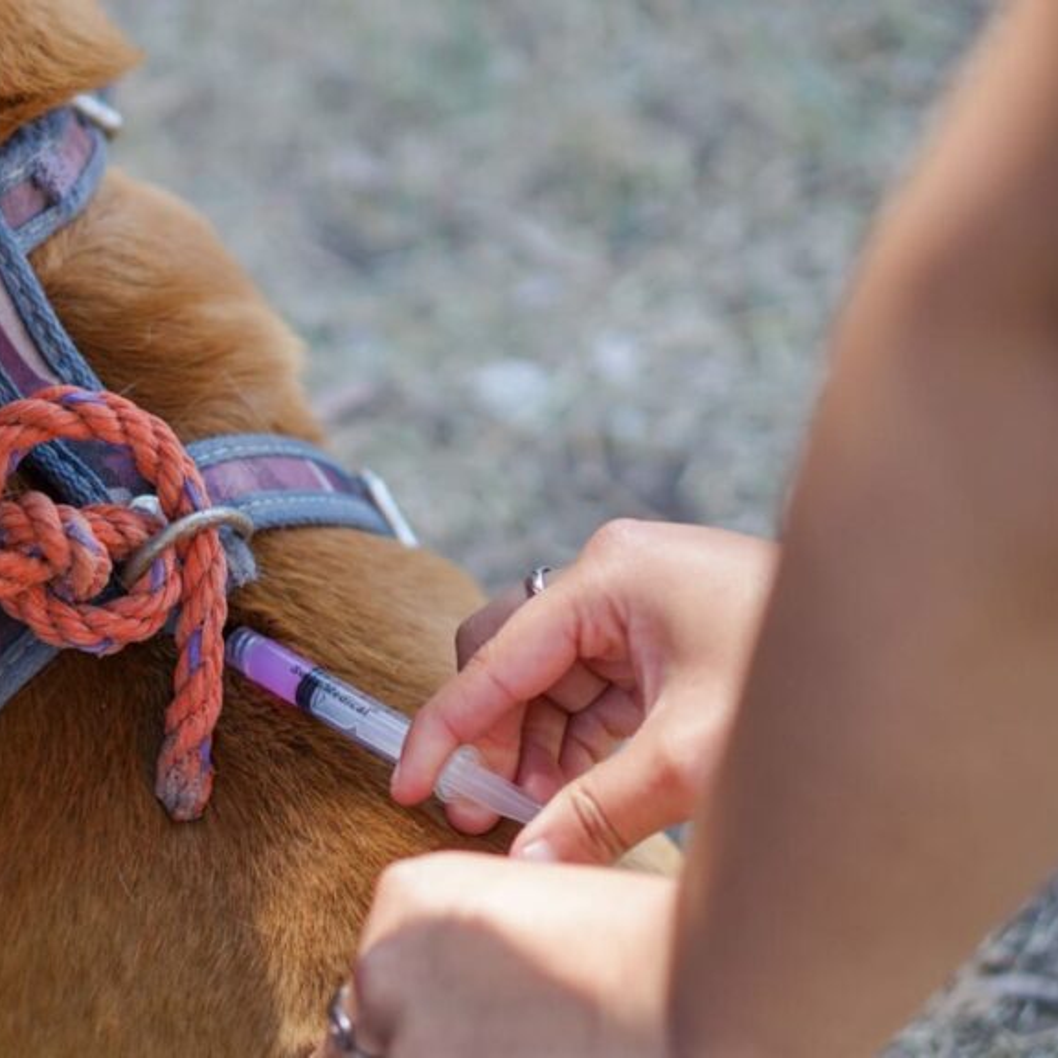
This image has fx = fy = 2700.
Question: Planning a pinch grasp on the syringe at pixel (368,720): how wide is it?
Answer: 1.6 cm

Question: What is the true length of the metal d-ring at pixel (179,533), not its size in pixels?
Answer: 4.5 cm

